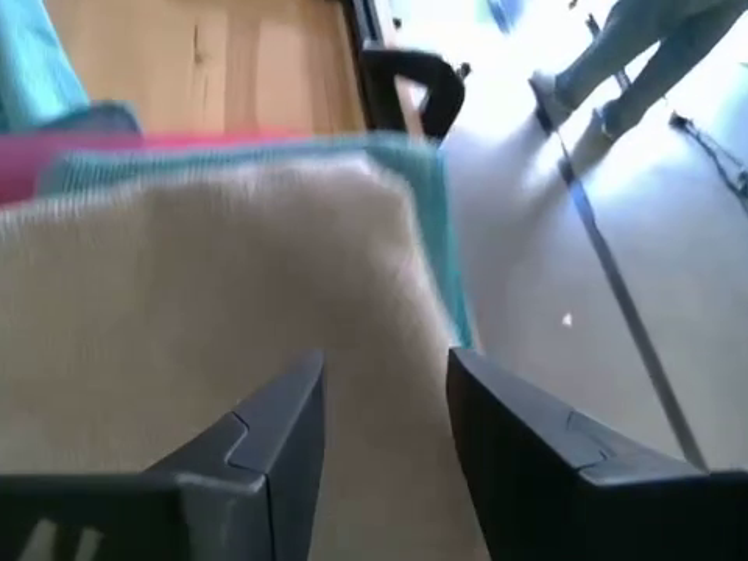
In this image, is the grey cloth located at (98,310) less than 200 mm from the tips of the fingers?

yes

In this image, is the teal towel located at (84,170) less than 230 mm from the tips of the fingers?

yes

